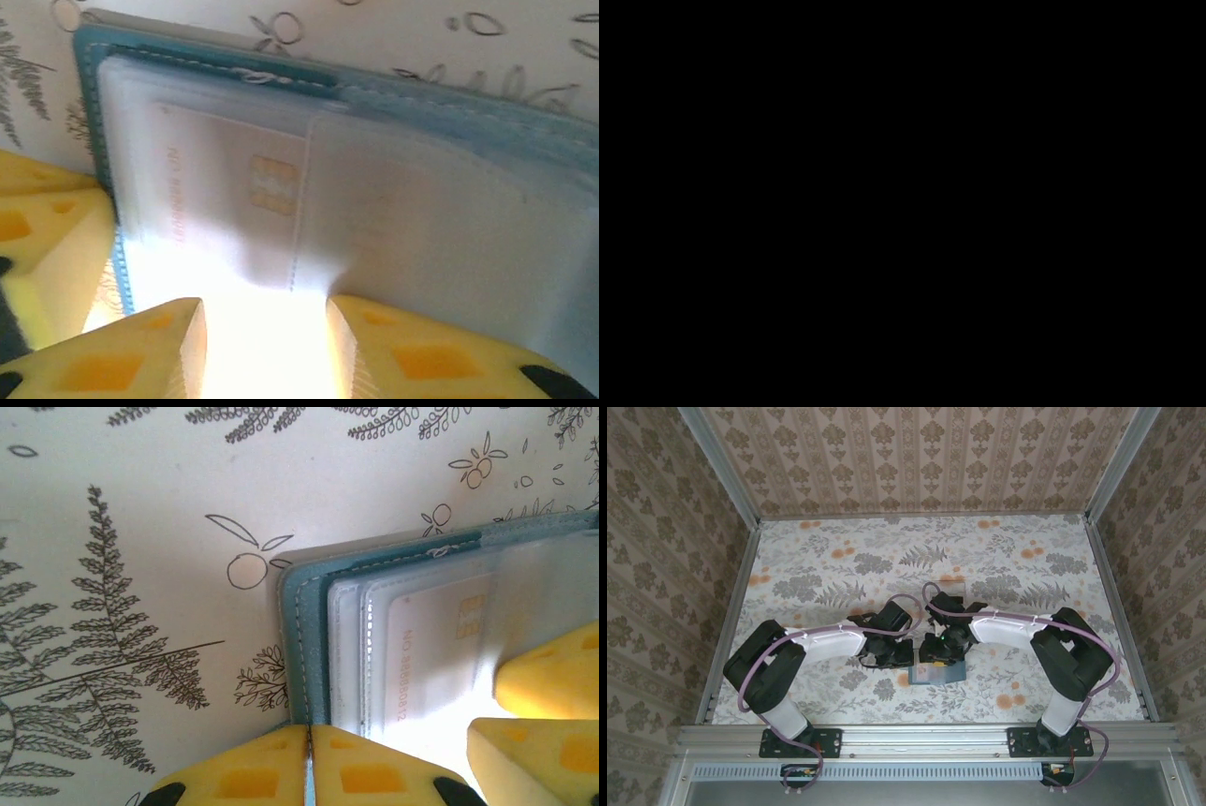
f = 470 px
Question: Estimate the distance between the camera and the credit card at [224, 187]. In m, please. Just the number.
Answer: 0.097

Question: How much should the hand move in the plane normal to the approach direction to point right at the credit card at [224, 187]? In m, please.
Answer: left: 0.009 / up: 0.021

